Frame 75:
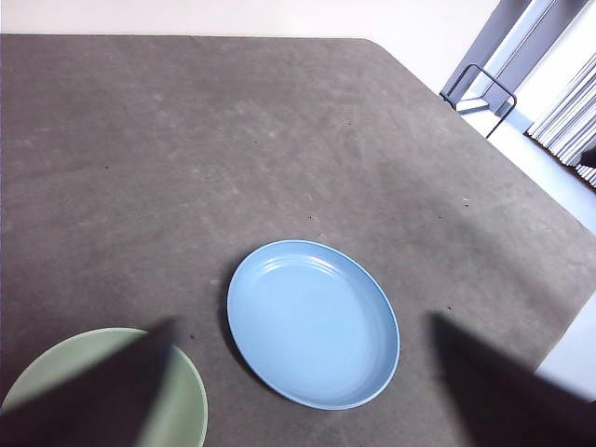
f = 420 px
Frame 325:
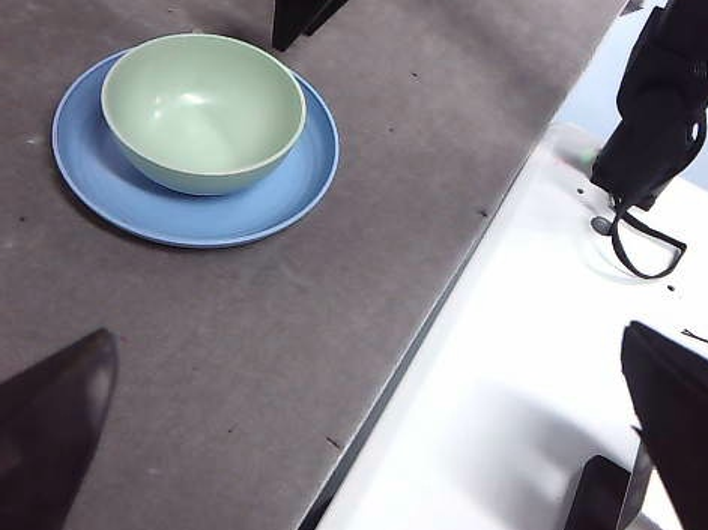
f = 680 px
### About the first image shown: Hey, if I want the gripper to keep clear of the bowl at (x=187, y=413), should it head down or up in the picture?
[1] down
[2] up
2

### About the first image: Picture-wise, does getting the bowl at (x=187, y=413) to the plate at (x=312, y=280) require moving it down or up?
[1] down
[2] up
2

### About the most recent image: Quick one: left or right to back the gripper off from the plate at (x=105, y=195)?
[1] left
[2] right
2

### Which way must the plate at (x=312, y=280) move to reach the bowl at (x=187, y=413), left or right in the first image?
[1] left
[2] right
1

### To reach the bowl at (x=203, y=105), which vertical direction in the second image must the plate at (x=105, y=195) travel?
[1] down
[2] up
2

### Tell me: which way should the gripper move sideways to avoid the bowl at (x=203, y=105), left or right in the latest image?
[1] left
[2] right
2

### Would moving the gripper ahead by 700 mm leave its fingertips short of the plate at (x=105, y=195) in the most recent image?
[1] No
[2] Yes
1

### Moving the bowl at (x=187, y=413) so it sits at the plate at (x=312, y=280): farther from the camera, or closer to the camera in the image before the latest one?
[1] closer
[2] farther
2

